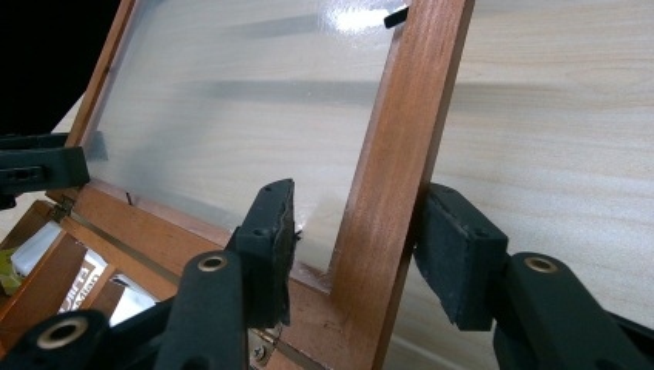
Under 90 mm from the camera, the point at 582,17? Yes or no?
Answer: No
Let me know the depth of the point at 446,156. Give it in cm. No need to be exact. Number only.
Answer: 17
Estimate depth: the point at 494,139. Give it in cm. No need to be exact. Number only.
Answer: 16
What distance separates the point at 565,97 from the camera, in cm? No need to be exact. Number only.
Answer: 15
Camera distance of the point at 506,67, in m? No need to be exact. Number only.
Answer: 0.18
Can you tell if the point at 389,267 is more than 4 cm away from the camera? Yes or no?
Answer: Yes
